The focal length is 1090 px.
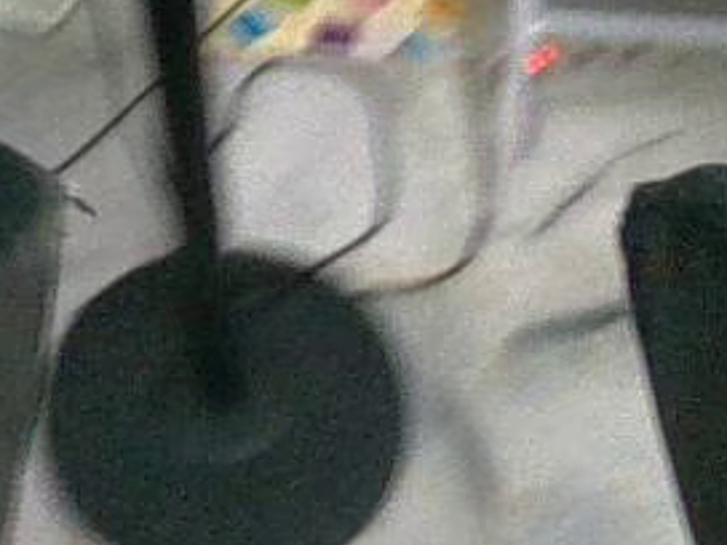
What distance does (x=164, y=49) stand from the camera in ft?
1.775

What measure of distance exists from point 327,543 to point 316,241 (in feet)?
0.827

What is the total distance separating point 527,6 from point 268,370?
351mm

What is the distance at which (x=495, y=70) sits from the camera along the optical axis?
102.1 centimetres

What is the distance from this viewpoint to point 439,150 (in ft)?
3.166

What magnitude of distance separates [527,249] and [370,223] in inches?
5.19

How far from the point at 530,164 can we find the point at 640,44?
0.641 ft

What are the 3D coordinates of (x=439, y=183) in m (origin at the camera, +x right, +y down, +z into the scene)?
(0.065, -0.079, 0.945)

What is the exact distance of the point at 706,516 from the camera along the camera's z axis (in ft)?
0.296

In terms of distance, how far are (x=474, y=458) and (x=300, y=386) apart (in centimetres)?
13.8

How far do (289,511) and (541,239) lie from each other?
1.023 ft

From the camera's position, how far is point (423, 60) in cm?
102.8

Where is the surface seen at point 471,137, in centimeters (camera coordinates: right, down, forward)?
(9.6, -12.2, 97.4)

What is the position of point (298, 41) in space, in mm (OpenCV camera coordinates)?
(-65, -227, 1042)

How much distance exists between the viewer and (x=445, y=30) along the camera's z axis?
105.0 centimetres

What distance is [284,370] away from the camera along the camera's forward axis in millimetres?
835

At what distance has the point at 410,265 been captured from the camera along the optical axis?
900 mm

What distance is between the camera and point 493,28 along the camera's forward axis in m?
1.054
